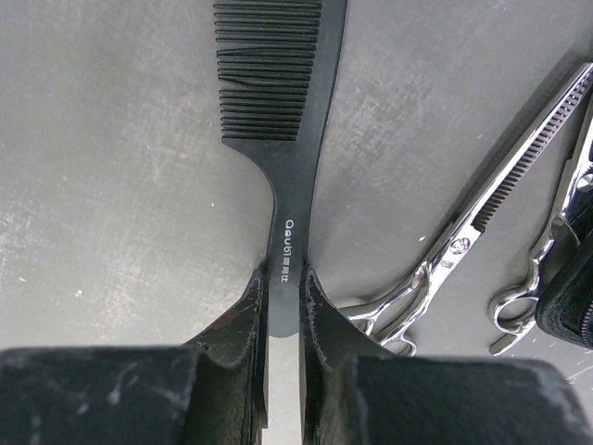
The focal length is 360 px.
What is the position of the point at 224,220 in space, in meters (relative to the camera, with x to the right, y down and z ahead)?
(-0.027, -0.002, 0.135)

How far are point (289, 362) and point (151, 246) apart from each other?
91mm

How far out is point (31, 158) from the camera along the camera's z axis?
119 mm

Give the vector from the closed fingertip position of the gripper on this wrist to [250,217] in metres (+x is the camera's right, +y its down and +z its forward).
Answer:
(-0.013, -0.023, -0.014)

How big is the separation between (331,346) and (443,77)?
8.8cm

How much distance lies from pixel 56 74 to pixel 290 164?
0.245 ft

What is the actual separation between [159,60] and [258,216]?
2.36 inches

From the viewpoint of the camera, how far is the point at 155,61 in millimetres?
105

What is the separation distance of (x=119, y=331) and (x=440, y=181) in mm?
152

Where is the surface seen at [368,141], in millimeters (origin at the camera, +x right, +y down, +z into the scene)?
(24, -28, 122)

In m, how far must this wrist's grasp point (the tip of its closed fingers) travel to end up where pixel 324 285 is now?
0.018

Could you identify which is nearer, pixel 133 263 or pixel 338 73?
pixel 338 73

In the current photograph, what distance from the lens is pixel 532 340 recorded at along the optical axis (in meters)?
0.185

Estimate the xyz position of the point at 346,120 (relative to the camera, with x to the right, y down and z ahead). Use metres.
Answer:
(0.016, -0.034, 0.117)

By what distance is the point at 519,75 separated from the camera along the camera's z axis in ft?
0.368

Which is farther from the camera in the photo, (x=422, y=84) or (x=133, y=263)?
(x=133, y=263)

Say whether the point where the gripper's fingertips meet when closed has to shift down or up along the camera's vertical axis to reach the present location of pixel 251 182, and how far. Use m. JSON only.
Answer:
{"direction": "up", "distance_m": 0.035}

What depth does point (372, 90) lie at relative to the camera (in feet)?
0.370

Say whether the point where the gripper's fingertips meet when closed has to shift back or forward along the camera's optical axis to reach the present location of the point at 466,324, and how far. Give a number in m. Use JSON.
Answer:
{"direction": "forward", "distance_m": 0.025}

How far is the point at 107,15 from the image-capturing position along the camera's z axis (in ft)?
0.321

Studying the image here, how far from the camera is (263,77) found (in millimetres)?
108

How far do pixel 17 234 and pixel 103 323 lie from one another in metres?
0.052

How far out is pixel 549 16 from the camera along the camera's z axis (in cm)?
10.4

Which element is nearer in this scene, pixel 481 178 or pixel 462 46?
pixel 462 46

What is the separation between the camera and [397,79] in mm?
111
